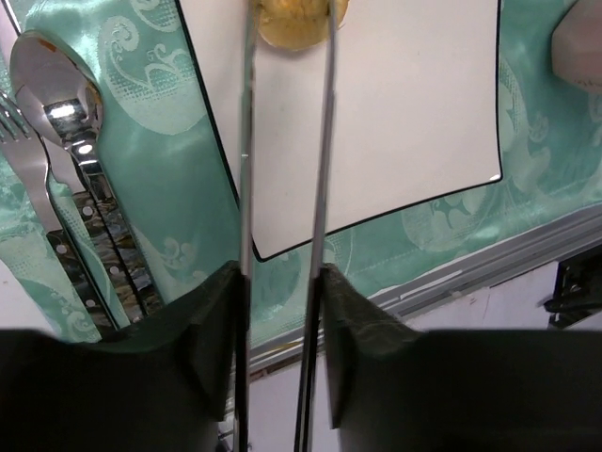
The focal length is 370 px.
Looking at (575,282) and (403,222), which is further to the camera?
(575,282)

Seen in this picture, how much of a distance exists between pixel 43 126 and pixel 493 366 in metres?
0.253

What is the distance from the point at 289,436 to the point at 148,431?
0.380 meters

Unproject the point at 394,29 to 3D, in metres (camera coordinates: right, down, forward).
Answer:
(0.067, -0.133, 0.244)

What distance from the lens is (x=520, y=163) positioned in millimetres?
333

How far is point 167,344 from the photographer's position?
0.068 m

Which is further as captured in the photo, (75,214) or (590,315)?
(590,315)

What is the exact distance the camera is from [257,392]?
353 mm

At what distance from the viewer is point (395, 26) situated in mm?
244

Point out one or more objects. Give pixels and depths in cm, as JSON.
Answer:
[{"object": "plate", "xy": [395, 113], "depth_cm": 26.8}, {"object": "bread", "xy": [293, 19], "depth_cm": 19.3}]

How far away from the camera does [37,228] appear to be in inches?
9.26

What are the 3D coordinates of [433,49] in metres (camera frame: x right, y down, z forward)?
(0.098, -0.127, 0.257)

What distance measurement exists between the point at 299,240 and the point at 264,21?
0.485 ft

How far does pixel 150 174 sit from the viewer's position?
0.247 meters

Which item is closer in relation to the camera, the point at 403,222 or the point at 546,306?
the point at 403,222

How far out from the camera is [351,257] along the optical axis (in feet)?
1.048

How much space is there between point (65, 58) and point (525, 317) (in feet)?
1.651

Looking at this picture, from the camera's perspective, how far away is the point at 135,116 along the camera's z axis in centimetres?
22.9
